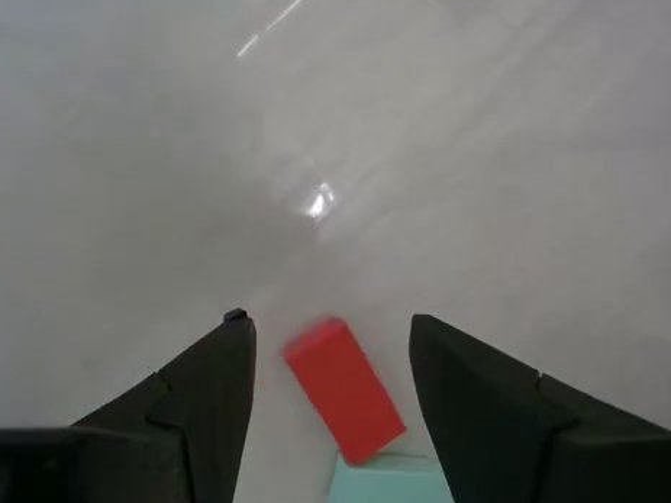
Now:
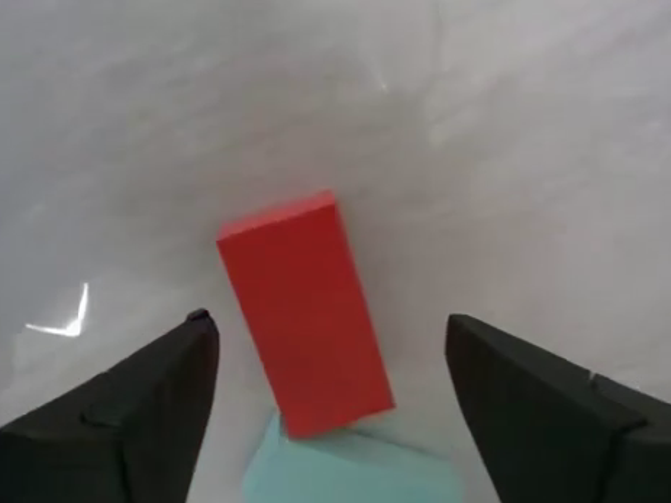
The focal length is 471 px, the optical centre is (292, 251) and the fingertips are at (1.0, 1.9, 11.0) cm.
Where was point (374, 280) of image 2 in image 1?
[375, 359]
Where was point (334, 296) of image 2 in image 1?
[359, 374]
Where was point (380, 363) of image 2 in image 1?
[392, 405]
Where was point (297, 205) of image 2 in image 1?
[323, 328]
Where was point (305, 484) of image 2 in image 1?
[364, 495]
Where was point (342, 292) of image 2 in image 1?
[363, 371]
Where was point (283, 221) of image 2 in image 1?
[323, 340]
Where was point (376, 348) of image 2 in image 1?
[387, 398]
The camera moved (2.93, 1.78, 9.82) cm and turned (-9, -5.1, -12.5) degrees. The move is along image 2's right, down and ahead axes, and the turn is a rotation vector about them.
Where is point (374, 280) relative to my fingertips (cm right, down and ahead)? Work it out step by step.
In image 1: (375, 359)
Lens distortion: small
Without the rotation = (375, 359) rotated by (9, 5.1, 12.5) degrees = (399, 305)
Shift in x = 399 - 374 = 25 px
Pixels from centre = 399 - 292 = 107 px
Depth = (focal length * move right - pixels from centre * move ahead) / shift = (471 * 2.93 - 107 * 9.82) / 25 = (1380.03 - 1050.74) / 25 = 329.29 / 25 = 13.2 cm
Right of the camera = (x - centre x) * depth / focal length = (374 - 292) * 13.2 / 471 = 2.3 cm
Down from the camera = (y - centre y) * depth / focal length = (280 - 251) * 13.2 / 471 = 0.8 cm
From the fingertips = (right, down, depth) - fingertips = (2.3, 0.8, 13.2) - (1.0, 1.9, 11.0) = (1.3, -1.1, 2.2) cm
Would the fingertips close on that exact spot? no
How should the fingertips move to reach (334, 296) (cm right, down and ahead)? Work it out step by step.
In image 1: (359, 374)
Lens distortion: small
Without the rotation = (359, 374) rotated by (9, 5.1, 12.5) degrees = (379, 315)
Shift in x = 379 - 334 = 45 px
Pixels from centre = 379 - 292 = 87 px
Depth = (focal length * move right - pixels from centre * move ahead) / shift = (471 * 2.93 - 87 * 9.82) / 45 = (1380.03 - 854.34) / 45 = 525.69 / 45 = 11.7 cm
Right of the camera = (x - centre x) * depth / focal length = (334 - 292) * 11.7 / 471 = 1.0 cm
Down from the camera = (y - centre y) * depth / focal length = (296 - 251) * 11.7 / 471 = 1.1 cm
From the fingertips = (right, down, depth) - fingertips = (1.0, 1.1, 11.7) - (1.0, 1.9, 11.0) = (0.0, -0.8, 0.7) cm
Would the fingertips close on that exact spot? maybe
